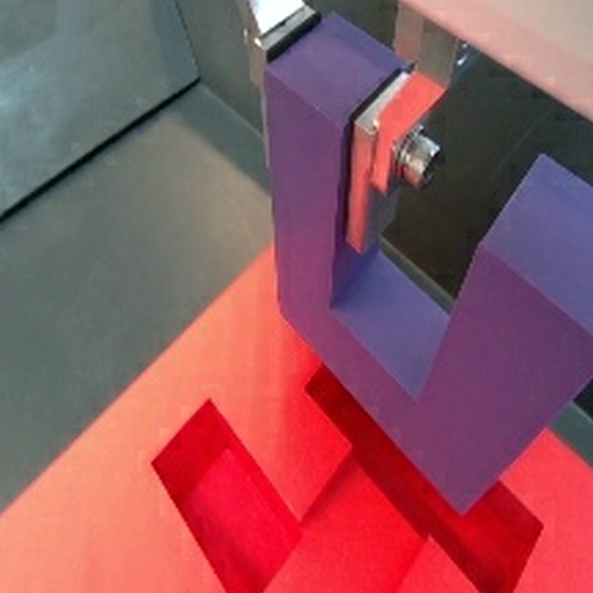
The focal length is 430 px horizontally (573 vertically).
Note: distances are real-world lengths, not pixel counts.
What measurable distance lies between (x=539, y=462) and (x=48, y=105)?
16.06 inches

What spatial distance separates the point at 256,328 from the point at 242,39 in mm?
213

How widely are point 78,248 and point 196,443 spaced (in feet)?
0.61

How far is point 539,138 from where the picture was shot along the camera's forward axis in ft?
0.71

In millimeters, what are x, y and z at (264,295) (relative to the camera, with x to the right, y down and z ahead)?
(-17, -1, 234)

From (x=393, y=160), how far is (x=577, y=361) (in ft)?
0.18

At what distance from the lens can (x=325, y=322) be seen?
176mm

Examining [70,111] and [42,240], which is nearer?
[42,240]

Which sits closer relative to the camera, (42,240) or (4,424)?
(4,424)

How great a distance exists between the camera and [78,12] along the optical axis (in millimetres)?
377

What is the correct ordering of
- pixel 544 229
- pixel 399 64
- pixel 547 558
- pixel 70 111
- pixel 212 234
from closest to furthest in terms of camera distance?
pixel 544 229 < pixel 399 64 < pixel 547 558 < pixel 212 234 < pixel 70 111

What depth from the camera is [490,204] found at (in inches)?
9.78

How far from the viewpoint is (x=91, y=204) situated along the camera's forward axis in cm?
35.4

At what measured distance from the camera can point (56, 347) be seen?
292mm

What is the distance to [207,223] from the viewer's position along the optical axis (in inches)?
13.19

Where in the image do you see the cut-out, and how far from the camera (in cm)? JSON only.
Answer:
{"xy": [240, 498], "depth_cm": 22.7}

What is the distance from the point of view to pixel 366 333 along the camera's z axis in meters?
0.16

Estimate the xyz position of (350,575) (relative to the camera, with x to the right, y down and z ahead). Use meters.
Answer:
(0.022, 0.085, 0.177)
